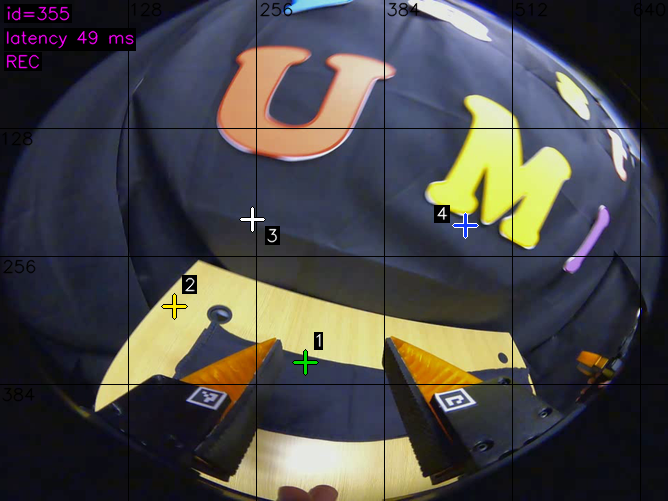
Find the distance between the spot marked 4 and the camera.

Roughly 39.5 cm from the viewpoint.

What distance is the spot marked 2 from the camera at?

About 41.9 cm from the camera.

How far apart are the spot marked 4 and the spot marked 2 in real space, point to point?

About 68.4 cm apart.

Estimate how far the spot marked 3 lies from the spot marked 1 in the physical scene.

Roughly 33.9 cm in a straight line.

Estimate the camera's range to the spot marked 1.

Somewhere near 38.5 cm.

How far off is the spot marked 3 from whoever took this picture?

Depth: 42.6 cm.

